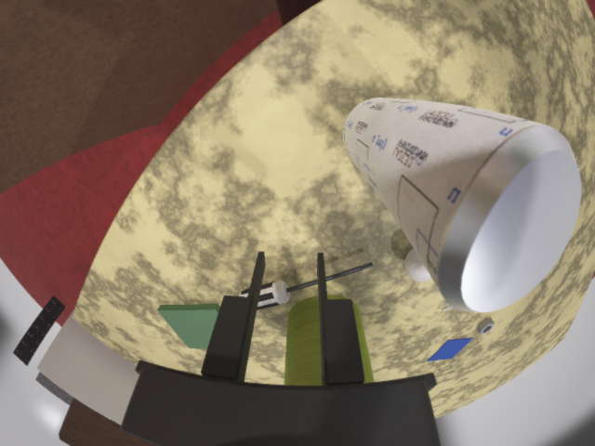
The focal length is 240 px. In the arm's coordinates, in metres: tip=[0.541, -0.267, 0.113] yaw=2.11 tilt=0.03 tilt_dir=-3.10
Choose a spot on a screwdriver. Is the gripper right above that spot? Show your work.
Screwdriver: at (282, 290)
Where the gripper would land: (293, 217)
Gap right in the picture ≈ -0.009 m
Gap up in the picture ≈ -0.063 m
Picture right, in the arm's axes = (cos(yaw), sin(yaw)) = (cos(2.11), sin(2.11)) = (-0.513, 0.858)
Picture up, in the arm's axes = (-sin(yaw), cos(yaw)) = (-0.858, -0.513)
Move = gap right * picture right + gap up * picture up = -0.009 * (-0.513, 0.858) + (-0.063) * (-0.858, -0.513) = (0.059, 0.025) m
New position = tip + move = (0.541, -0.267) + (0.059, 0.025) = (0.600, -0.242) m
Distance to move = sqrt(0.059^2 + 0.025^2) = 0.064 m
Lined up (within 0.02 m)? 0.064 >= 0.02, so no
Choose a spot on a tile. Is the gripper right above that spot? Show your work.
Tile: at (191, 322)
Where the gripper would land: (293, 217)
Gap right in the picture ≈ -0.119 m
Gap up in the picture ≈ -0.137 m
Picture right, in the arm's axes = (cos(yaw), sin(yaw)) = (cos(2.11), sin(2.11)) = (-0.513, 0.858)
Picture up, in the arm's axes = (-sin(yaw), cos(yaw)) = (-0.858, -0.513)
Move = gap right * picture right + gap up * picture up = -0.119 * (-0.513, 0.858) + (-0.137) * (-0.858, -0.513) = (0.179, -0.032) m
New position = tip + move = (0.541, -0.267) + (0.179, -0.032) = (0.720, -0.299) m
Distance to move = sqrt(0.179^2 + (-0.032)^2) = 0.182 m
Lined up (within 0.02 m)? 0.182 >= 0.02, so no
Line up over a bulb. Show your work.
Bulb: at (416, 268)
Where the gripper would land: (293, 217)
Gap right in the picture ≈ 0.102 m
Gap up in the picture ≈ -0.032 m
Picture right, in the arm's axes = (cos(yaw), sin(yaw)) = (cos(2.11), sin(2.11)) = (-0.513, 0.858)
Picture up, in the arm's axes = (-sin(yaw), cos(yaw)) = (-0.858, -0.513)
Move = gap right * picture right + gap up * picture up = 0.102 * (-0.513, 0.858) + (-0.032) * (-0.858, -0.513) = (-0.025, 0.104) m
New position = tip + move = (0.541, -0.267) + (-0.025, 0.104) = (0.516, -0.163) m
Distance to move = sqrt((-0.025)^2 + 0.104^2) = 0.107 m
Already lined up (within 0.02 m)? 0.107 >= 0.02, so no
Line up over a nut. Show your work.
Nut: at (483, 324)
Where the gripper would land: (293, 217)
Gap right in the picture ≈ 0.287 m
Gap up in the picture ≈ -0.174 m
Picture right, in the arm's axes = (cos(yaw), sin(yaw)) = (cos(2.11), sin(2.11)) = (-0.513, 0.858)
Picture up, in the arm's axes = (-sin(yaw), cos(yaw)) = (-0.858, -0.513)
Move = gap right * picture right + gap up * picture up = 0.287 * (-0.513, 0.858) + (-0.174) * (-0.858, -0.513) = (0.002, 0.336) m
New position = tip + move = (0.541, -0.267) + (0.002, 0.336) = (0.543, 0.069) m
Distance to move = sqrt(0.002^2 + 0.336^2) = 0.336 m
Already lined up (within 0.02 m)? 0.336 >= 0.02, so no
